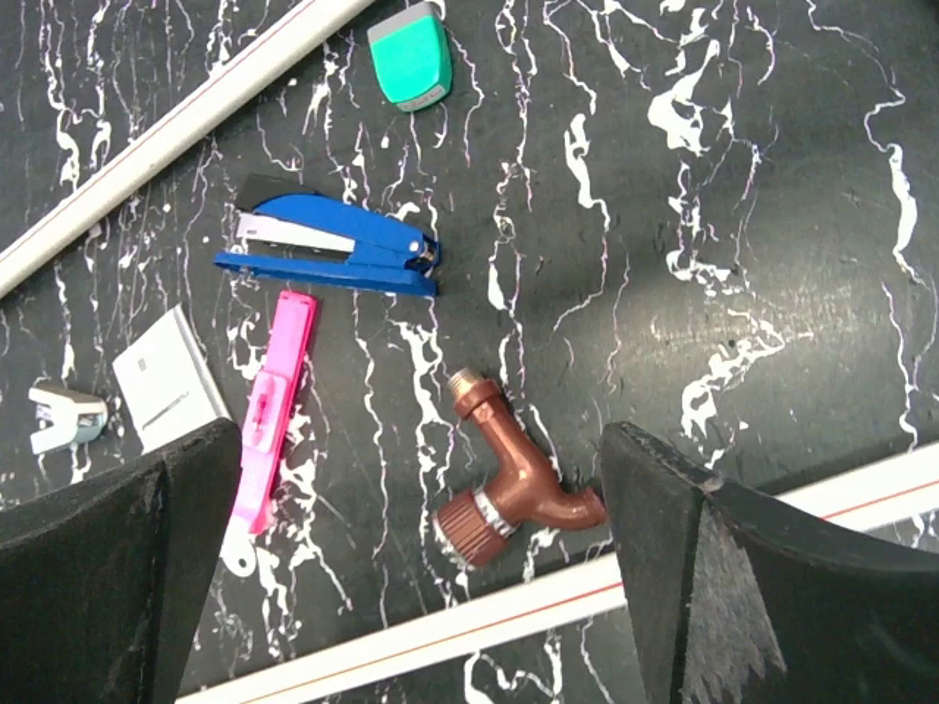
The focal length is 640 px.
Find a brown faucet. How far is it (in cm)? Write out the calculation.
Location: (514, 484)
Endpoints: (438, 534), (535, 443)
Apparent size = sqrt((535 - 438)^2 + (534 - 443)^2) = 133 px
True size ≈ 6.9 cm
Distance from the camera = focal length * true size / apparent size = 640 * 6.9 / 133 = 33.2 cm
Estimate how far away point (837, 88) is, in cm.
29.6
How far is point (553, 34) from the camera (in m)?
0.35
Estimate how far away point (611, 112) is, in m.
0.34
